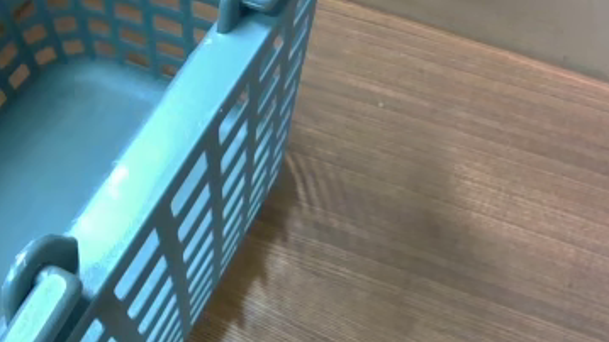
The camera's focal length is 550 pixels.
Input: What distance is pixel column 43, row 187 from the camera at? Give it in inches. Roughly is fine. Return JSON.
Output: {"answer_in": 16}
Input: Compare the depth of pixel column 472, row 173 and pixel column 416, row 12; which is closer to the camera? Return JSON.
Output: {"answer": "pixel column 472, row 173"}
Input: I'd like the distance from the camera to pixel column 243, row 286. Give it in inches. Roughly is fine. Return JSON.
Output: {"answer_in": 16}
